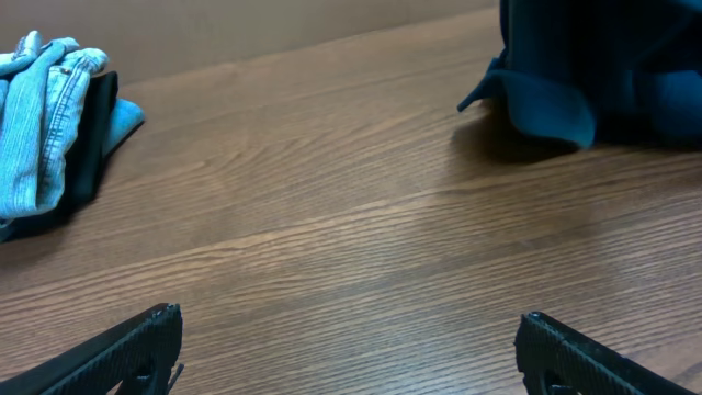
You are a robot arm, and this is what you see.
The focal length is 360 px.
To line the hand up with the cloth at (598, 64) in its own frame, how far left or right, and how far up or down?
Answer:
right by 0.21 meters, up by 0.04 meters
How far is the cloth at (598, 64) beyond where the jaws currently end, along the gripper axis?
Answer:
0.24 meters
